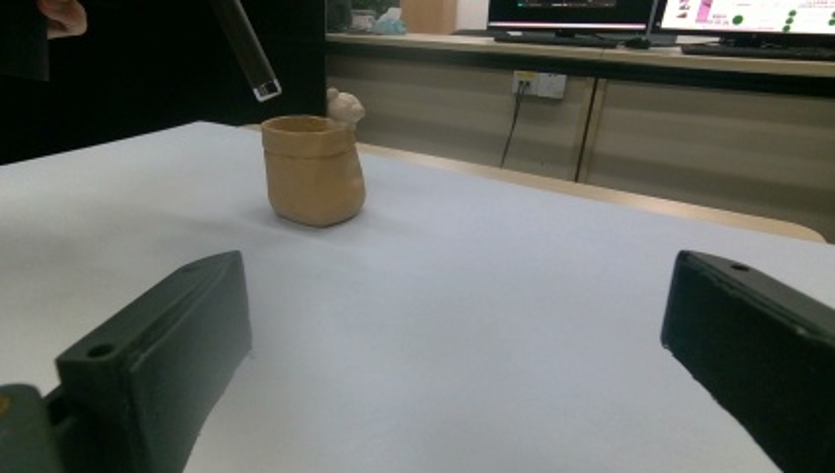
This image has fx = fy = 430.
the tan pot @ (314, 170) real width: 7.7 cm
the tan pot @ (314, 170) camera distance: 33.8 cm
